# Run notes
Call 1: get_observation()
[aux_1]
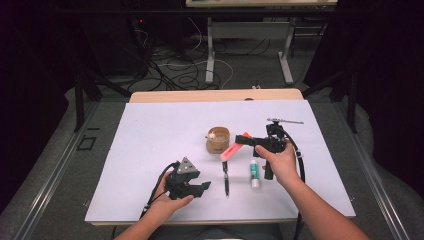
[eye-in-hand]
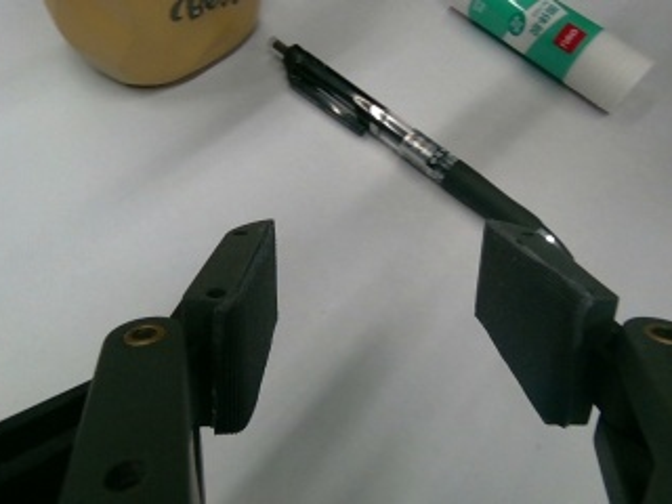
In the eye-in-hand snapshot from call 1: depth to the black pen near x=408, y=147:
17.4 centimeters
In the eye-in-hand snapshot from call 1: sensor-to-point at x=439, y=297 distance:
15.6 centimeters
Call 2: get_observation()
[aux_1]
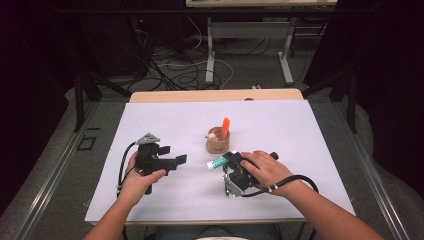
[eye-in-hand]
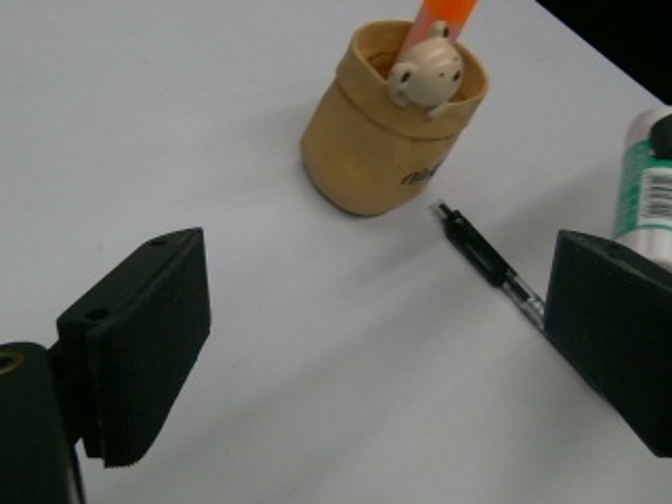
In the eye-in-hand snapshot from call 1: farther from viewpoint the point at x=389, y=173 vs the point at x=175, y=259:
The point at x=389, y=173
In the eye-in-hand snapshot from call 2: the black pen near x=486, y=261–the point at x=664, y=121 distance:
11.1 centimeters
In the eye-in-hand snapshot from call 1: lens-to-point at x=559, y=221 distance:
17.4 centimeters
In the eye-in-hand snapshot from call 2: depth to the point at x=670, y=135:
16.2 centimeters
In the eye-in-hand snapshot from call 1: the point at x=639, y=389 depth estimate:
6.0 centimeters
